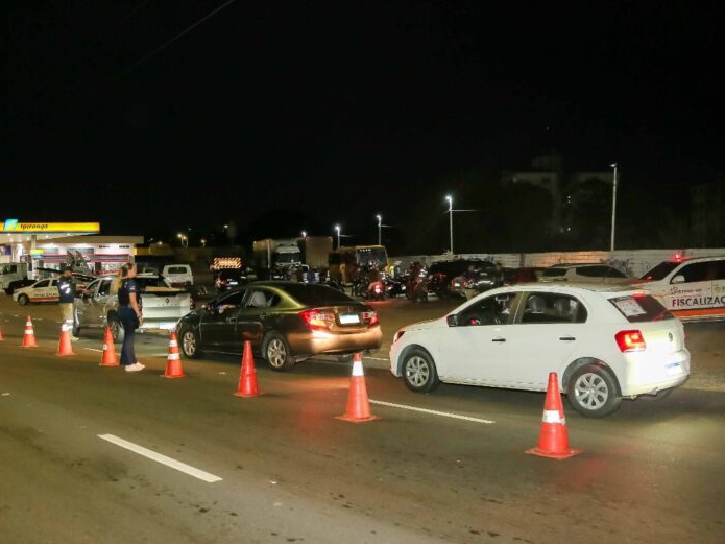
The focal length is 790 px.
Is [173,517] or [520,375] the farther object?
[520,375]

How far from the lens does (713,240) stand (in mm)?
56144

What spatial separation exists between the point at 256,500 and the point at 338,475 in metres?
0.94

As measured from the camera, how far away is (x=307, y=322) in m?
13.1

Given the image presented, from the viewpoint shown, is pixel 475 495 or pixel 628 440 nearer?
pixel 475 495

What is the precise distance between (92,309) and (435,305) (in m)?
12.8

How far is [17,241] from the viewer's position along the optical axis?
71.3 meters

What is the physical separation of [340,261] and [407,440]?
37.6 metres

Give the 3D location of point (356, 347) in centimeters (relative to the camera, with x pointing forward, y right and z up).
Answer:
(1354, -11, -129)

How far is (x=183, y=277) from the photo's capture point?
140 ft

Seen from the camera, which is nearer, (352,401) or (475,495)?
(475,495)

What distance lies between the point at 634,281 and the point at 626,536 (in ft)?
46.0

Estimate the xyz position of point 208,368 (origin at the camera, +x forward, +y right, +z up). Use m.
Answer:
(14.27, -2.79, -1.74)

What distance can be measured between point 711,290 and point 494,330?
32.9 ft

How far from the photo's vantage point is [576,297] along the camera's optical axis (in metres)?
9.40

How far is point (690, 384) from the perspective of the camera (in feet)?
39.1

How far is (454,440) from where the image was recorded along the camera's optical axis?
26.9 ft

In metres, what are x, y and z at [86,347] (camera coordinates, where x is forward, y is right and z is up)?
(18.48, -6.47, -1.76)

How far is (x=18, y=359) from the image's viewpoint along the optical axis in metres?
15.7

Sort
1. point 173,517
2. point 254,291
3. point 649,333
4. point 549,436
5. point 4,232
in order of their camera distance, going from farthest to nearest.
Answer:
1. point 4,232
2. point 254,291
3. point 649,333
4. point 549,436
5. point 173,517

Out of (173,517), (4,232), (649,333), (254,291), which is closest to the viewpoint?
(173,517)

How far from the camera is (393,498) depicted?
20.4ft

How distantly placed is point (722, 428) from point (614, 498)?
3380 mm
